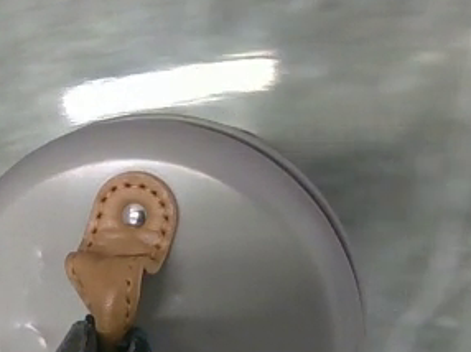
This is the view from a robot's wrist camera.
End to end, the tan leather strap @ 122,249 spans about 0.03 metres.
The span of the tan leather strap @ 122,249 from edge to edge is 0.02 metres.
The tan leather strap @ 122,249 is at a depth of 0.15 metres.
